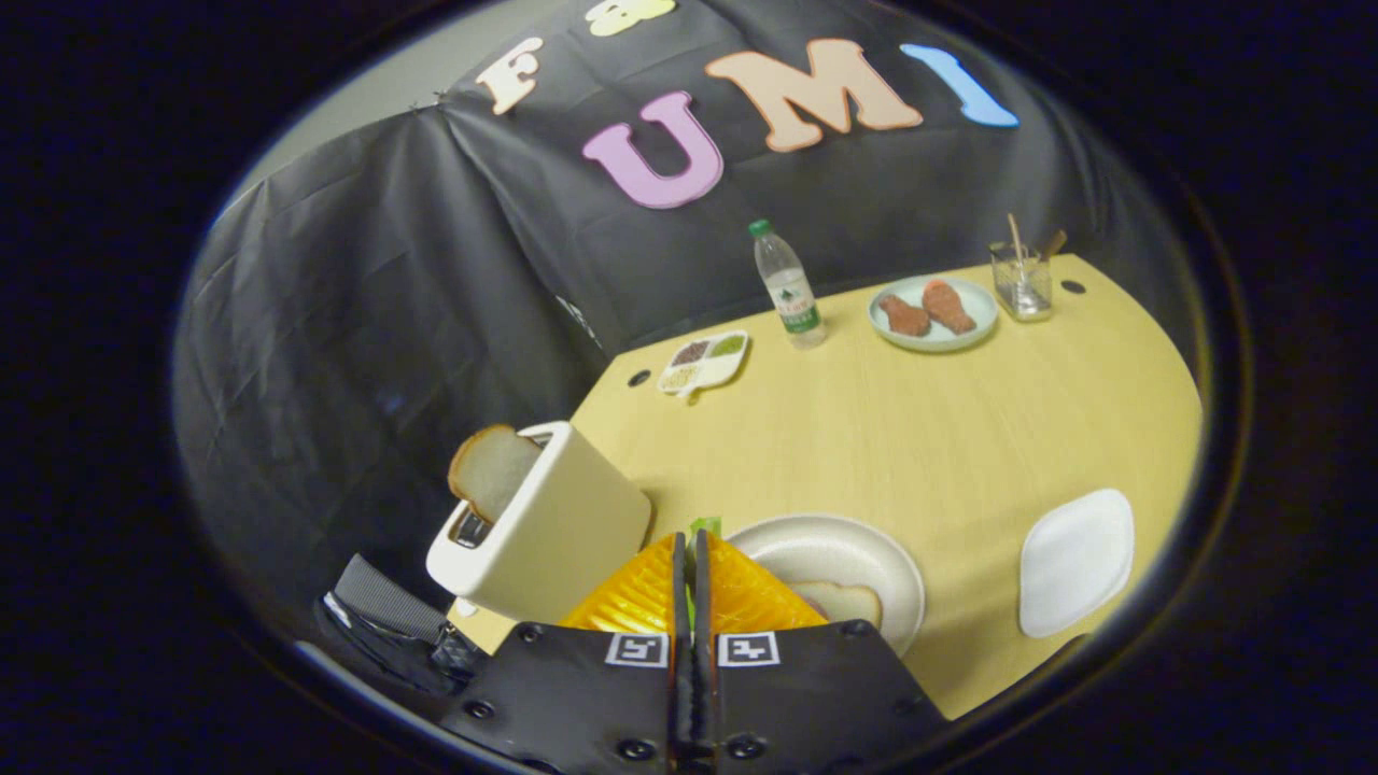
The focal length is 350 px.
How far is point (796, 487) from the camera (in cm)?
35.4
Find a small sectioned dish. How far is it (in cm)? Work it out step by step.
Pixel: (706, 361)
Edge pixels: (660, 378), (748, 349)
Size in the image = √((748 − 660)² + (378 − 349)²) = 93 px
Real size ≈ 17.6 cm
Distance from the camera = focal length × real size ÷ size in the image = 350 × 17.6 ÷ 93 = 66.2 cm
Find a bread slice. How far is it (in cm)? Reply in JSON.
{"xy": [490, 469], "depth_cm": 27.6}
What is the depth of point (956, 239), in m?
0.56
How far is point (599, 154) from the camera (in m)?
0.65
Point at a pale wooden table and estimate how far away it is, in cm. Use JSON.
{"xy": [915, 431], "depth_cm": 34.3}
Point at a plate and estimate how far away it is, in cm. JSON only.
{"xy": [851, 548], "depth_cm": 25.5}
